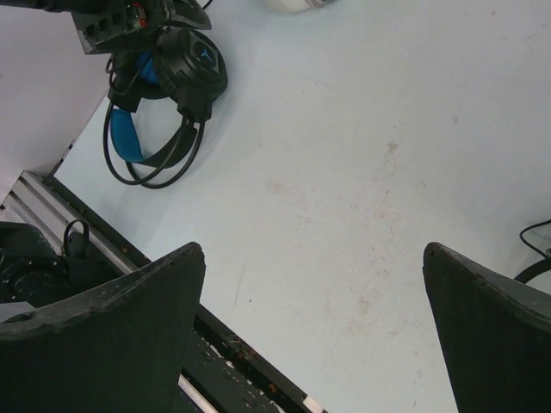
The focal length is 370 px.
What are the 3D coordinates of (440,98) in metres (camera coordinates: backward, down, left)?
(-0.387, -0.118, -0.180)

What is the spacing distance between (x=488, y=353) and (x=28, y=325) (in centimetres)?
10.3

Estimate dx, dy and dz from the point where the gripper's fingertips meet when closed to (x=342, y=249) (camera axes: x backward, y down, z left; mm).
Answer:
(-242, 28, -57)

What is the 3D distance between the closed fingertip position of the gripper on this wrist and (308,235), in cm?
26.7

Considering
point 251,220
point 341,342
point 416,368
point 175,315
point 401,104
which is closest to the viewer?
point 175,315

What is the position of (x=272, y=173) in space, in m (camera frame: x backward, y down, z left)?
(-0.460, -0.041, 0.002)

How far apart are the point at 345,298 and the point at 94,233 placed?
39.6cm

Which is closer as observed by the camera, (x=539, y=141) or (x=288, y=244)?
(x=539, y=141)

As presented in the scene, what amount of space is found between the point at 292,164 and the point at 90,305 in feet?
1.219

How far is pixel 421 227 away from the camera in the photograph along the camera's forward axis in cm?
35.9

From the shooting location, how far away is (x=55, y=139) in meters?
0.718

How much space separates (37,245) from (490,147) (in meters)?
0.494

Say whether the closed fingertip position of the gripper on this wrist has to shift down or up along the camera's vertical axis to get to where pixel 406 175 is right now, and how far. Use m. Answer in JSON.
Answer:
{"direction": "up", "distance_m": 0.052}

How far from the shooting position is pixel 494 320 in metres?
0.085

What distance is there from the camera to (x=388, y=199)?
0.382 meters

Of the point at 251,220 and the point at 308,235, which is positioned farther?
the point at 251,220

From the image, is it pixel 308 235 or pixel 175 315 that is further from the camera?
pixel 308 235

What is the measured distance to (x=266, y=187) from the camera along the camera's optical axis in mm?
457

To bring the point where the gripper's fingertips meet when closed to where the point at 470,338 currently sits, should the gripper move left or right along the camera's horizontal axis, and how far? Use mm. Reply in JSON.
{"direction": "right", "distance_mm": 40}

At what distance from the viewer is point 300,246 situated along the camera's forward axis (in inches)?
16.33

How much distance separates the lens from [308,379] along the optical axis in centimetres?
37.0

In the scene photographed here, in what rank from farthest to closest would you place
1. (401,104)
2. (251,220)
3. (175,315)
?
(251,220), (401,104), (175,315)

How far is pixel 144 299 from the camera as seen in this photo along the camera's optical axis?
0.102 m

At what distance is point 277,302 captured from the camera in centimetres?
40.9

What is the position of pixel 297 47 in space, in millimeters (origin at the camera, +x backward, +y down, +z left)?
(-499, -215, -31)

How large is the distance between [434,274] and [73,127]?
75.9cm

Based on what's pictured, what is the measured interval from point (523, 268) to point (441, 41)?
0.265 m
